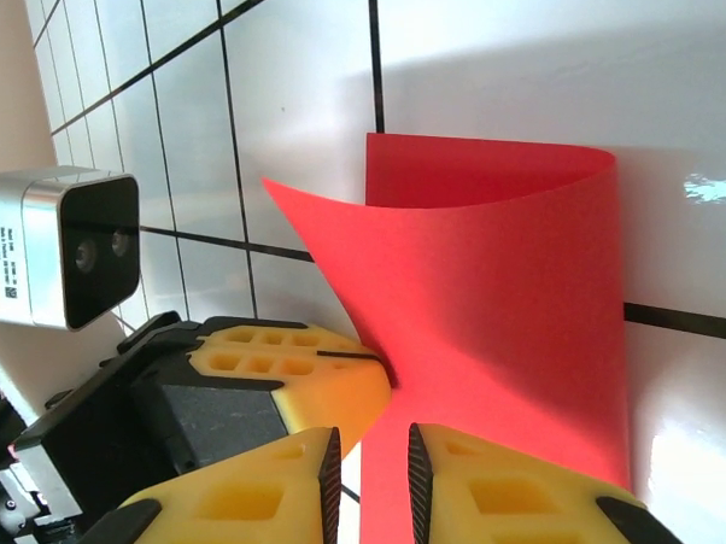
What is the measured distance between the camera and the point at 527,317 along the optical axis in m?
0.11

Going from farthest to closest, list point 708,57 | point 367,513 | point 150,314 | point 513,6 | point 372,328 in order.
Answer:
point 150,314 → point 367,513 → point 372,328 → point 513,6 → point 708,57

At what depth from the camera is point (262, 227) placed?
8.46 inches

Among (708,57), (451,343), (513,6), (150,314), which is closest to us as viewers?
(708,57)

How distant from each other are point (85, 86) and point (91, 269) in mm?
356

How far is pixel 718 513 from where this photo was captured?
93 millimetres

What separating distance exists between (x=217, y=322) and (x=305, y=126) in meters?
0.08

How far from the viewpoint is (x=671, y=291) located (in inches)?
3.64

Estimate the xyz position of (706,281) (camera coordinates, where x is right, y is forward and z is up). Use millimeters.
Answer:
(64, 88, -2)

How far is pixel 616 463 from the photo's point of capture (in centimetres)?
10.5

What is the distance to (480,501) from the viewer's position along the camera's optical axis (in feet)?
0.22

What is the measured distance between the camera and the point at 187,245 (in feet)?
0.96

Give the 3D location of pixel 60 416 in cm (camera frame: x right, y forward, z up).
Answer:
(-8.1, 12.7, -3.9)

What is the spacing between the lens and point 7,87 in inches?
23.13

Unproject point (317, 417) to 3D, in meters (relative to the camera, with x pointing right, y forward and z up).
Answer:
(-0.013, 0.141, -0.043)

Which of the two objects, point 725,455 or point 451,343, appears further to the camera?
point 451,343

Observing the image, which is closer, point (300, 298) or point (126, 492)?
point (126, 492)

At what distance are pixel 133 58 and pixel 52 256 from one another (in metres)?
0.23

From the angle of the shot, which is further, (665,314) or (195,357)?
(195,357)

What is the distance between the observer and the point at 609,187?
0.305 feet

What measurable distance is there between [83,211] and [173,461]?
0.08 metres

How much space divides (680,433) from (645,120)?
6.3 centimetres

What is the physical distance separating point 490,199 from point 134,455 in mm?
127
